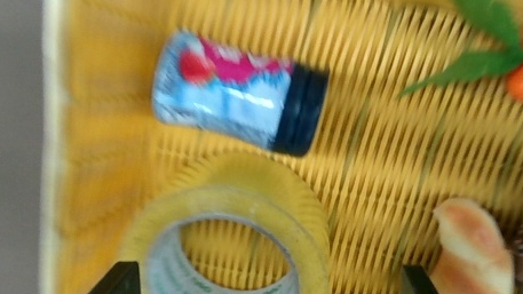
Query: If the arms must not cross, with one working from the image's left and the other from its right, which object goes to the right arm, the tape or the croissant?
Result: The croissant
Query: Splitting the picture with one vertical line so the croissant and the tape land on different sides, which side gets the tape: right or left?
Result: Left
